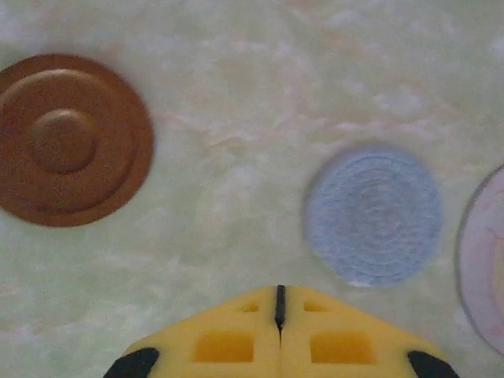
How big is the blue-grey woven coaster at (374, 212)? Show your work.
Actual size ≈ 10.4 cm
Opposite edges: (373, 146), (373, 286)
Apparent size = 286 − 146 = 140 px
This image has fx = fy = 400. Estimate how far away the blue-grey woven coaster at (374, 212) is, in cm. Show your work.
Distance from the camera = focal length × actual size / apparent size = 400 × 10.4 / 140 = 29.7 cm
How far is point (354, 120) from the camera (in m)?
0.297
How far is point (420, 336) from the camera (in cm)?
30.4
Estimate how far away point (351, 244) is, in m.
0.289
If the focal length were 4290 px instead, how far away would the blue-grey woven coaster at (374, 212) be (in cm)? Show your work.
Distance from the camera = focal length × actual size / apparent size = 4290 × 10.4 / 140 = 318.7 cm
